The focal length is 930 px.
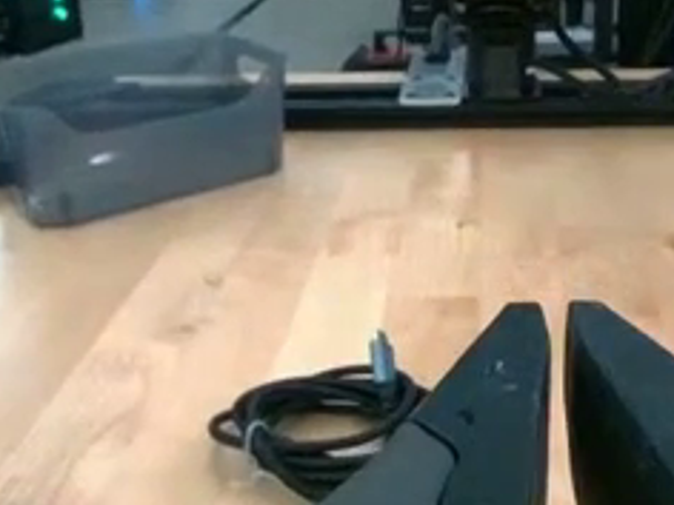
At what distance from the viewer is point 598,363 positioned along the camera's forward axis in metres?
0.086

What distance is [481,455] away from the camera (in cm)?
6.9

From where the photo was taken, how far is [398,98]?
0.785 meters

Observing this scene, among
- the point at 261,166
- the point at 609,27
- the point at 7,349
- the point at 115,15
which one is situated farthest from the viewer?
the point at 115,15

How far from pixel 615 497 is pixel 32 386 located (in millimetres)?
407

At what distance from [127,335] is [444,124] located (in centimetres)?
35.3

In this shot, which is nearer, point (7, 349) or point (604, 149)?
point (7, 349)

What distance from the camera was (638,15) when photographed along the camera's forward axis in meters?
1.024

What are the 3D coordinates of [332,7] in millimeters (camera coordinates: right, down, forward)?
(-14, -1311, 4914)

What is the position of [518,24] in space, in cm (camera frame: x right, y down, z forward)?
(14.7, -18.5, 72.7)

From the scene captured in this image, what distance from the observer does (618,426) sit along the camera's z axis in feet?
0.253

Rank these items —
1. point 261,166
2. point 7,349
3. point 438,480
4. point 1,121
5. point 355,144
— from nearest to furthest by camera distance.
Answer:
point 438,480
point 7,349
point 1,121
point 261,166
point 355,144

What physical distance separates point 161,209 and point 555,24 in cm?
33.9

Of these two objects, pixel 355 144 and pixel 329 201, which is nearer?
pixel 329 201

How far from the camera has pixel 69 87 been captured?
28.23 inches

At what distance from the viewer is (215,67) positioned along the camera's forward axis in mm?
737

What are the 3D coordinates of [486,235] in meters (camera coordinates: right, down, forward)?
(0.092, -0.010, 0.555)

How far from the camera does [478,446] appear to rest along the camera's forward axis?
2.77 inches

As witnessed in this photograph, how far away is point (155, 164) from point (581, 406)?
55.9 cm

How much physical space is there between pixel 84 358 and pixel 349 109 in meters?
0.357

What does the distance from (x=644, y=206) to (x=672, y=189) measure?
0.036 m

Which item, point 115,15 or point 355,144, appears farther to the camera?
point 115,15

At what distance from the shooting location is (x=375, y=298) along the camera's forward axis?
499 mm
